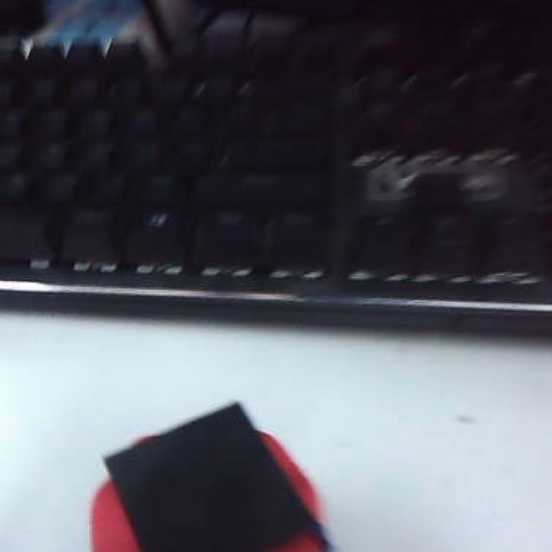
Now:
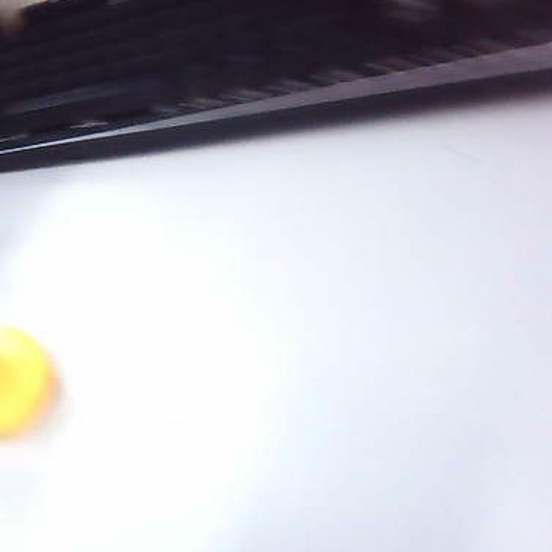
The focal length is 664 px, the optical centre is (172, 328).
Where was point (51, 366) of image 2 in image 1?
out of view
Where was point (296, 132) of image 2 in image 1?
[226, 323]
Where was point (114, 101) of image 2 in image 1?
out of view
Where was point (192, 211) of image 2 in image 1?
[71, 436]
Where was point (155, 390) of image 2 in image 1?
out of view
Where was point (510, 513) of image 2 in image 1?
out of view
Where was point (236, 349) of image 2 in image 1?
out of view
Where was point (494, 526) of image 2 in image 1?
out of view
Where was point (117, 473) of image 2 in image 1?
out of view
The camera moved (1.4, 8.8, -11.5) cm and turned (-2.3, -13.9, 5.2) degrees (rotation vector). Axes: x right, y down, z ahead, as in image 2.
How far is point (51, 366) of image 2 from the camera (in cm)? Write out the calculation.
Match in image 1: out of view, so can't triangulate
Depth ≈ 30.2 cm
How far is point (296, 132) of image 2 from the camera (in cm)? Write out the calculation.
Match in image 1: (226, 323)
Lens distortion: small
Corrected for the turn = (226, 323) rotated by (2.3, 13.9, -5.2) degrees = (393, 283)
Parallax in y = 283 - 132 = 151 px
Pixels from centre = 283 - 328 = -45 px
Depth = (focal length · move down - pixels from centre · move ahead) / parallax = (664 · 8.8 - (-45) · (-11.5)) / 151 = (5843.2 - 517.5) / 151 = 5325.7 / 151 = 35.3 cm
